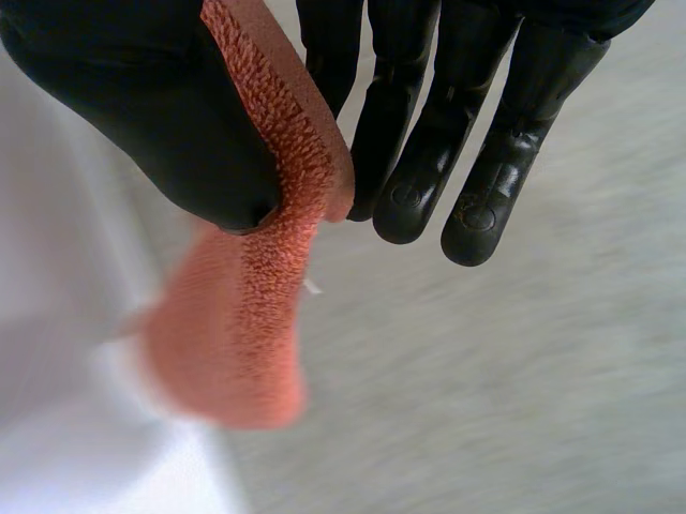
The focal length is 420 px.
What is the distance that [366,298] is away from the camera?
57.9cm

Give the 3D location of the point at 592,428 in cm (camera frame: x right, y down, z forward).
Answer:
(32.8, 22.8, 54.3)

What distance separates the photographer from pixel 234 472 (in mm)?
608

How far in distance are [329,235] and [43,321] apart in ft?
1.11

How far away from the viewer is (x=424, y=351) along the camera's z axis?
570 millimetres

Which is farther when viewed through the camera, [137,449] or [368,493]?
[368,493]

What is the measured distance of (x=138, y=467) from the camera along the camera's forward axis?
44.2 centimetres

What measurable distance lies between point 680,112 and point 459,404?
46.4 centimetres

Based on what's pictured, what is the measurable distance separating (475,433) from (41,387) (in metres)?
0.50

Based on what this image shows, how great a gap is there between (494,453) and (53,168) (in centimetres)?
66.4

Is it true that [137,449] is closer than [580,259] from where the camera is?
Yes

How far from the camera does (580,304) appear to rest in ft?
1.78

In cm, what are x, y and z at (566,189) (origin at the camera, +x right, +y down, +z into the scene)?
(29.3, -8.3, 54.2)

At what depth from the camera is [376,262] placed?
57.7 cm

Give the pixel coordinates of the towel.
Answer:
(245, 321)

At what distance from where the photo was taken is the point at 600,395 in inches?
21.29

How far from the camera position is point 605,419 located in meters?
0.54
